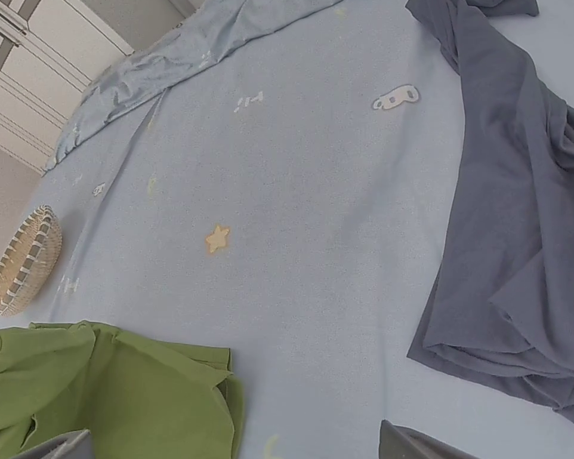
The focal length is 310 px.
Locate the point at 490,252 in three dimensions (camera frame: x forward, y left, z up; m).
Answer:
(0.184, -0.130, -0.010)

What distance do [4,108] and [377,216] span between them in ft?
7.540

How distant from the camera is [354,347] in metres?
0.210

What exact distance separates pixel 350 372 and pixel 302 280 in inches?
3.41

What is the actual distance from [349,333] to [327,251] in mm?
73

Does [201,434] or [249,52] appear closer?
[201,434]

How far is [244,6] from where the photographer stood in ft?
1.941

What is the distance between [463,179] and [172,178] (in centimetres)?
38.5

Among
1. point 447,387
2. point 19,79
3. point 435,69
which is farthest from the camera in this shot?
point 19,79

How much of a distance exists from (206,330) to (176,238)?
14.4cm

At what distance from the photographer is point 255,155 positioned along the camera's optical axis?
0.382 meters

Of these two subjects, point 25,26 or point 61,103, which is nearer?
point 25,26

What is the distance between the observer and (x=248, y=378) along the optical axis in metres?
0.230

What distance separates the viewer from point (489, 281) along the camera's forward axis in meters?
0.174

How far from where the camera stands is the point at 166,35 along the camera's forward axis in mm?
986

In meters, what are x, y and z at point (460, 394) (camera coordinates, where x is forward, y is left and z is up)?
(0.164, -0.111, -0.095)

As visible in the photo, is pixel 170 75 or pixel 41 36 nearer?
pixel 170 75

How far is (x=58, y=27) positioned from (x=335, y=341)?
1647 millimetres

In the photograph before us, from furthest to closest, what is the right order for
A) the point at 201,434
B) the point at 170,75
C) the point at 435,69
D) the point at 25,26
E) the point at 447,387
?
the point at 25,26 > the point at 170,75 > the point at 435,69 > the point at 201,434 > the point at 447,387

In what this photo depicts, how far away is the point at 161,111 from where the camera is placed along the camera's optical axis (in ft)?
2.125

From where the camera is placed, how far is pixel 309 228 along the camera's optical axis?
28.4cm

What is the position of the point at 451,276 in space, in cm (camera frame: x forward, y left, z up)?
(19.6, -11.0, -2.7)

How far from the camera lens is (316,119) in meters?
0.363
